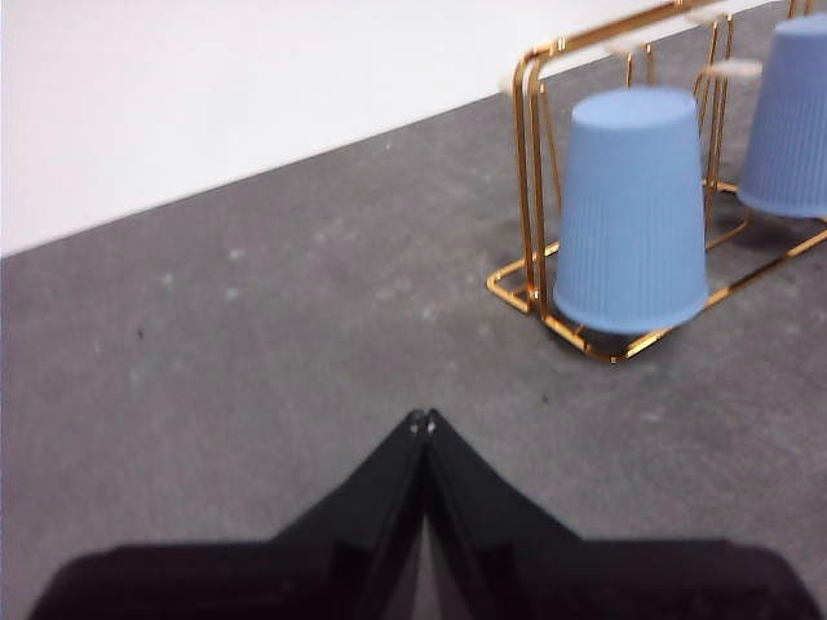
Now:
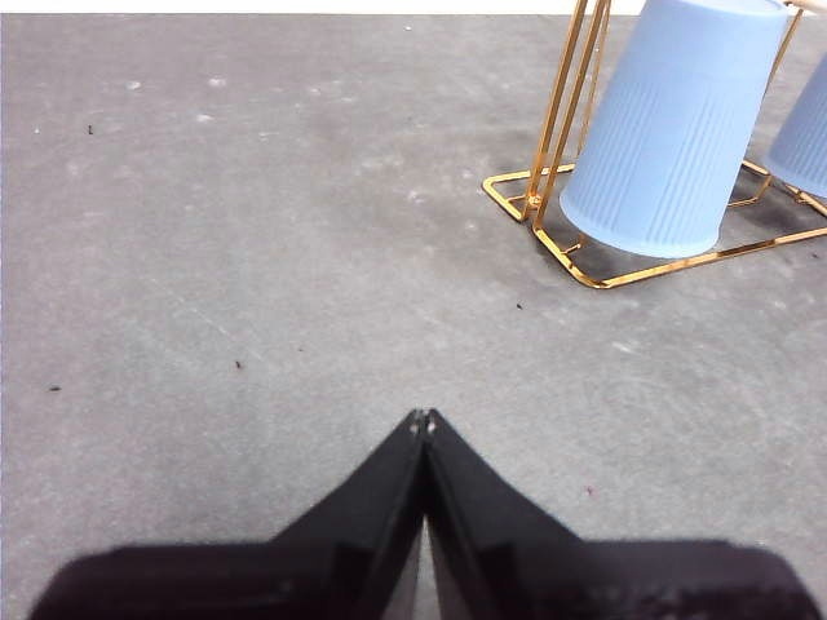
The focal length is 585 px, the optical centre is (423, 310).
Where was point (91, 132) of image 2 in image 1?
[141, 335]
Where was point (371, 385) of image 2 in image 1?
hidden
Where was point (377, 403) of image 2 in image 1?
hidden
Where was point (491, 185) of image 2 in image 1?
[494, 282]
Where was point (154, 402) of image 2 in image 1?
hidden
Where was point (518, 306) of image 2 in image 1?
[544, 400]
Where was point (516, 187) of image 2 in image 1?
[517, 279]
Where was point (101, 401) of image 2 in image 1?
hidden
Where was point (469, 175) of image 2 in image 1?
[473, 277]
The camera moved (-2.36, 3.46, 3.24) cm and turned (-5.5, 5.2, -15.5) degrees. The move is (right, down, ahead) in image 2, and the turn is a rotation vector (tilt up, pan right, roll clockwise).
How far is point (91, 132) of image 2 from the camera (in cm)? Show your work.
Match in image 1: (141, 335)
Lens distortion: small
With the camera's turn undone = (141, 335) rotated by (5.5, -5.2, 15.5) degrees = (82, 191)
Shift in y = 191 - 132 = 59 px
Pixels from centre = 191 - 310 = -119 px
Depth = (focal length · move down - pixels from centre · move ahead) / shift = (585 · 3.46 - (-119) · 3.24) / 59 = (2024.1 - (-385.56)) / 59 = 2409.66 / 59 = 40.8 cm
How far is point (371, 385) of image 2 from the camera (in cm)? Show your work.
Match in image 1: hidden, so can't triangulate
Estimated depth ≈ 26.1 cm
